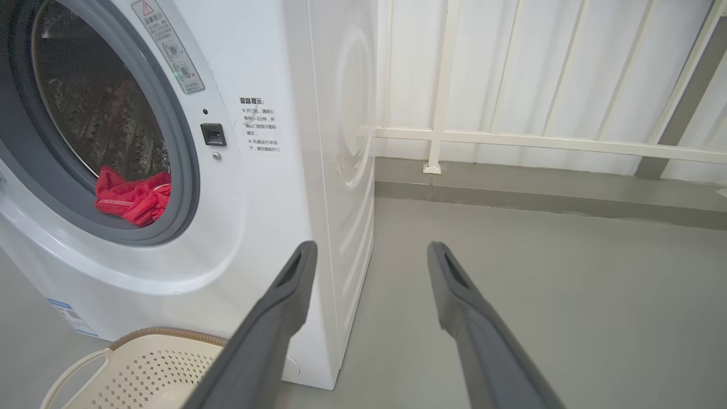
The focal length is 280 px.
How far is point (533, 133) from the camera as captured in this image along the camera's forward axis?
3.775 ft

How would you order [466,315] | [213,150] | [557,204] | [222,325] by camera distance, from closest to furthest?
1. [466,315]
2. [213,150]
3. [222,325]
4. [557,204]

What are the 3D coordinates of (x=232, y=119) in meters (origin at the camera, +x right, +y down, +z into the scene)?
(-0.116, -0.098, 0.249)

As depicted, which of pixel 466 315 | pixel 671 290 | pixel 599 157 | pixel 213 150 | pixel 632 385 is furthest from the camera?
pixel 599 157

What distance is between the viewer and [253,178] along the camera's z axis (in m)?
0.279

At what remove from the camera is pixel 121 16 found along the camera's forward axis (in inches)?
9.27

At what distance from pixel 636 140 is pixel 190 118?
1509 mm

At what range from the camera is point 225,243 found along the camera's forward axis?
1.186 feet

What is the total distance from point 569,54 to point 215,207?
1213mm

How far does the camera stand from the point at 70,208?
0.399 meters

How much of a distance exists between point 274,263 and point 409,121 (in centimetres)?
107.4

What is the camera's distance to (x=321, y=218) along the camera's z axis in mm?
333

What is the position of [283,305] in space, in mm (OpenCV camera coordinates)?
(-22, 22, 78)

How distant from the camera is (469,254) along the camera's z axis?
0.868 m

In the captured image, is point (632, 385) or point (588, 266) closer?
point (632, 385)

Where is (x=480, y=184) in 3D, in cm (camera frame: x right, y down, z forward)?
(47.7, -17.5, 111.5)

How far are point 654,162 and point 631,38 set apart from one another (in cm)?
55.7

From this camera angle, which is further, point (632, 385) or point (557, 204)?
point (557, 204)

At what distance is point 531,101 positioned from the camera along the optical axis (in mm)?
1092

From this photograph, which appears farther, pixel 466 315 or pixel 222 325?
pixel 222 325

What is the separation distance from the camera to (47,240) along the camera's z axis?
43.4cm

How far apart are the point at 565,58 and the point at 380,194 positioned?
82.1cm

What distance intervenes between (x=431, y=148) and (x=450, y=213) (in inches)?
11.95
